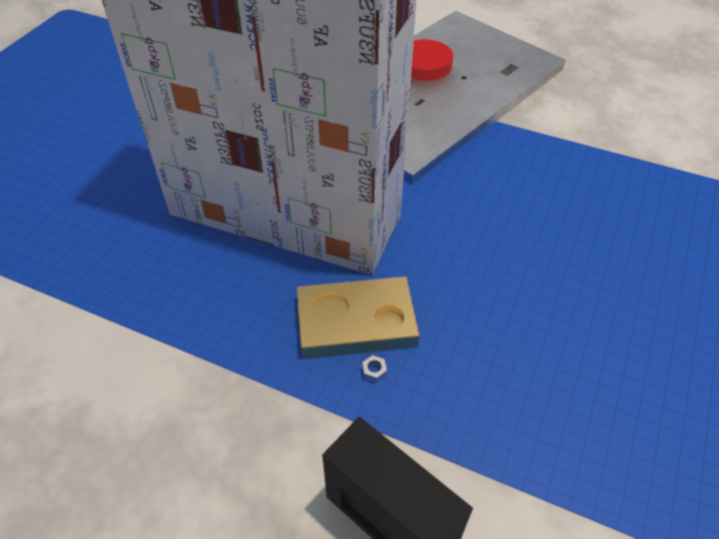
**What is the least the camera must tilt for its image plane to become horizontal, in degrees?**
40 degrees

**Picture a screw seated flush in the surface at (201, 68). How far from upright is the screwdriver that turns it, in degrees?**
90 degrees

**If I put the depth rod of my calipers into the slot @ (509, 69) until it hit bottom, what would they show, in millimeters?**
7 mm

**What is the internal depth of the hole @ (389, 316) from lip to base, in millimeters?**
6 mm

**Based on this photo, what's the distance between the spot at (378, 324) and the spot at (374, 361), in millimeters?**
25 mm

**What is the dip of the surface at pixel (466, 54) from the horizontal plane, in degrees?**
0 degrees

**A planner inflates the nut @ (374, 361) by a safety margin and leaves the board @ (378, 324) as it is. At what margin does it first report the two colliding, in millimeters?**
7 mm

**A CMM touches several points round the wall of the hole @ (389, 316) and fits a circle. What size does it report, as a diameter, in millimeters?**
18 mm

